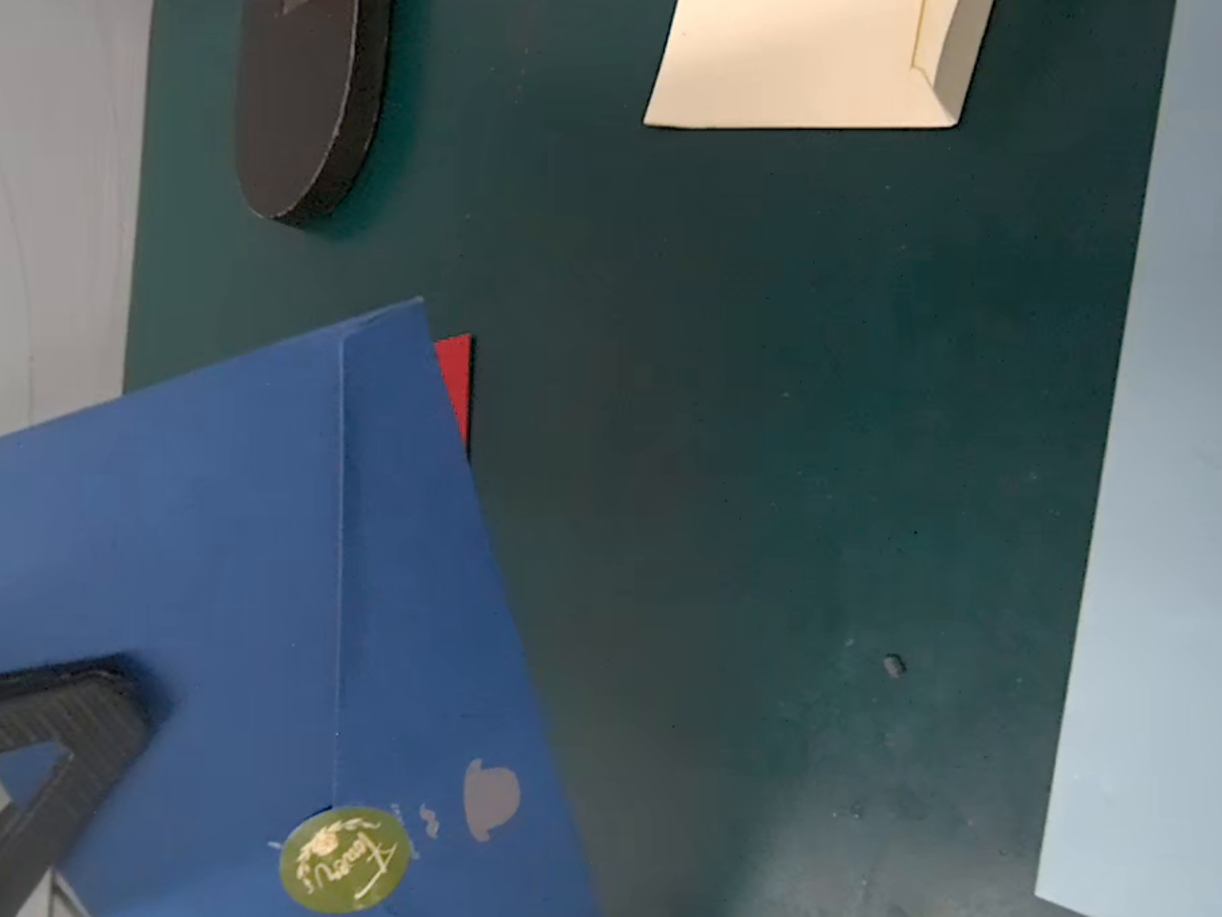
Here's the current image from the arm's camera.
1. 3.1 inches wide hole, the round gold sticker at x=342, y=860 pass or not
1. No
2. Yes
2. Yes
